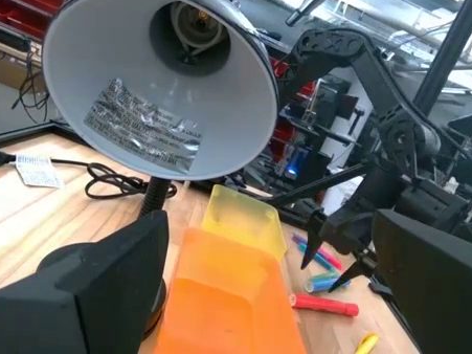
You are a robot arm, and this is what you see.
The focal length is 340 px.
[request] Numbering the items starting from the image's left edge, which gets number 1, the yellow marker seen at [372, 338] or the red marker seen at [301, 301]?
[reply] the red marker
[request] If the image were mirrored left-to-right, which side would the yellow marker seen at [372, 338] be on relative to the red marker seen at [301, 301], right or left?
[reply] left
